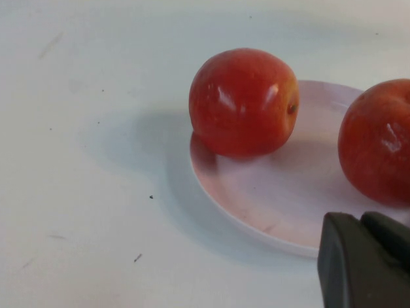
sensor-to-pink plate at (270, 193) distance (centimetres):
27.8
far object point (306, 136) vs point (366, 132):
point (306, 136)
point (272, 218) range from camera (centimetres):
26.2
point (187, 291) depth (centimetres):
22.4
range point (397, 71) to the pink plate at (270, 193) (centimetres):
22.4
